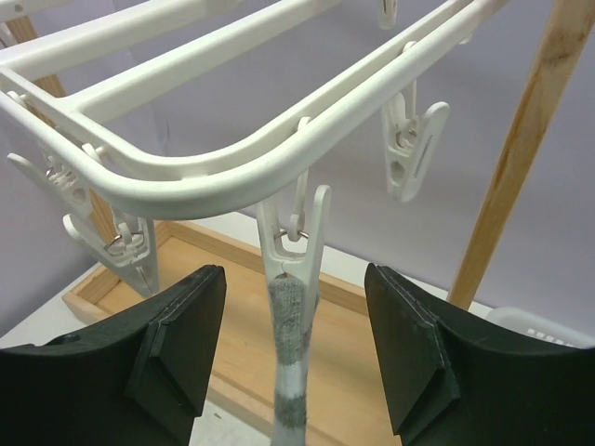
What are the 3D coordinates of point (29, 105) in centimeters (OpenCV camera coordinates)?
(-12.1, -5.3, 16.4)

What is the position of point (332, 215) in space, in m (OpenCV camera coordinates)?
(0.066, -0.012, 0.655)

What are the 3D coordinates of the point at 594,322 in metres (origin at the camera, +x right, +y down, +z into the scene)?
(0.421, 0.142, 0.509)

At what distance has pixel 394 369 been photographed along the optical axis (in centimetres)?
10.9

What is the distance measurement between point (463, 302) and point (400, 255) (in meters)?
0.344

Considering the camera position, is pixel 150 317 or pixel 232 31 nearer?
pixel 150 317

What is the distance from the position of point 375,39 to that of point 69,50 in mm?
344

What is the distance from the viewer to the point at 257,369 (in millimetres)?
525

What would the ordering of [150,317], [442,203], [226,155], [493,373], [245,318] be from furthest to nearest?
[245,318]
[442,203]
[226,155]
[150,317]
[493,373]

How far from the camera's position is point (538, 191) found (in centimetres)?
44.2

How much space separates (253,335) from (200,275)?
0.470 meters

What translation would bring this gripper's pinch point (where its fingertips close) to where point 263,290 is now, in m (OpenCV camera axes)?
(-0.052, 0.099, 0.481)

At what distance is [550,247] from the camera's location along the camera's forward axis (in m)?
0.477

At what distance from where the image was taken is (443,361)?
7.3 cm

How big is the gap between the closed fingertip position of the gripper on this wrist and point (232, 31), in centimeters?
13.3

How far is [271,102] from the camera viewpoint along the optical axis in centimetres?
57.4

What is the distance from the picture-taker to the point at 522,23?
1.151 ft

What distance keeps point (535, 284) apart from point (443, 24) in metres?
0.479

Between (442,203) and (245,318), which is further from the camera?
(245,318)

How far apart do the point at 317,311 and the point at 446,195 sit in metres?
0.266

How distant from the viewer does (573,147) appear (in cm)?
39.5

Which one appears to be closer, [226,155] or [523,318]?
[226,155]

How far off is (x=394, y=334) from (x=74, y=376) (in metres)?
0.085

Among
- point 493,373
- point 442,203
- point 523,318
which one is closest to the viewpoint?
point 493,373

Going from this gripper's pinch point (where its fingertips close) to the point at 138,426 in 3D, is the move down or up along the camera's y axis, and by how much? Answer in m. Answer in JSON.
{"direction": "down", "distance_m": 0.023}

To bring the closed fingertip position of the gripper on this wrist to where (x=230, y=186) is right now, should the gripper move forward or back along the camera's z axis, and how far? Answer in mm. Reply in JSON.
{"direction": "back", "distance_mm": 33}

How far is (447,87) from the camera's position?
426mm
